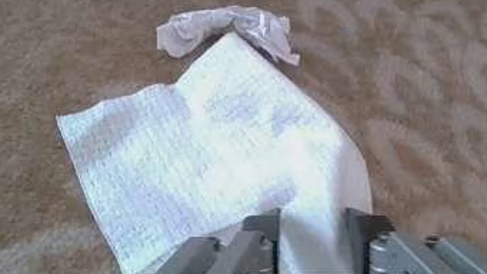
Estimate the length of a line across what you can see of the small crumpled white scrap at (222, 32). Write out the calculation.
Physical span ~ 7.3 cm
Edge pixels: (157, 29), (288, 37)
Span in pixels = sqrt((288 - 157)**2 + (37 - 29)**2) = 131 px
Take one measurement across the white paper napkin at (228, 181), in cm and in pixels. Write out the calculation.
Physical span ~ 11.4 cm
Edge pixels: (106, 239), (342, 128)
Span in pixels = sqrt((342 - 106)**2 + (239 - 128)**2) = 261 px
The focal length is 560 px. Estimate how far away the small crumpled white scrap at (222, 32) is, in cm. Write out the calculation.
Distance from the camera = focal length * physical span / span in pixels = 560 * 7.3 / 131 = 31.2 cm
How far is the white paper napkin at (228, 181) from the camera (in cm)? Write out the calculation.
Distance from the camera = focal length * physical span / span in pixels = 560 * 11.4 / 261 = 24.5 cm
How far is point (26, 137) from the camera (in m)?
0.259
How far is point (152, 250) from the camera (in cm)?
22.3
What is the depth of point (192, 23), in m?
0.314
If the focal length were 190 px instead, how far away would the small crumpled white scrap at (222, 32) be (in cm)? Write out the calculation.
Distance from the camera = focal length * physical span / span in pixels = 190 * 7.3 / 131 = 10.6 cm
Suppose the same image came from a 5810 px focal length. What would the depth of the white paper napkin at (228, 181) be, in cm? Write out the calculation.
Distance from the camera = focal length * physical span / span in pixels = 5810 * 11.4 / 261 = 253.8 cm
